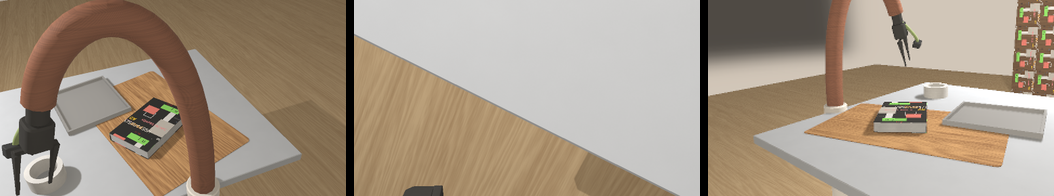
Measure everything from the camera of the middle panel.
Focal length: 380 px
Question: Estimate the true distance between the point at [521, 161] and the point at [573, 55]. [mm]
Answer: Approximately 811 millimeters.

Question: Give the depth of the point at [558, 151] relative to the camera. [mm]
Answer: Approximately 968 millimeters.

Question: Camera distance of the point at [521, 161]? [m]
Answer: Approximately 1.001 meters.

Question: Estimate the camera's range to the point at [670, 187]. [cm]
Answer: Approximately 22.2 centimeters.

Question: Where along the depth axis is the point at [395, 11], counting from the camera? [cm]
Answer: Approximately 23.0 centimeters.

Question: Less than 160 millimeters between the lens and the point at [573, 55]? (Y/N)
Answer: N.

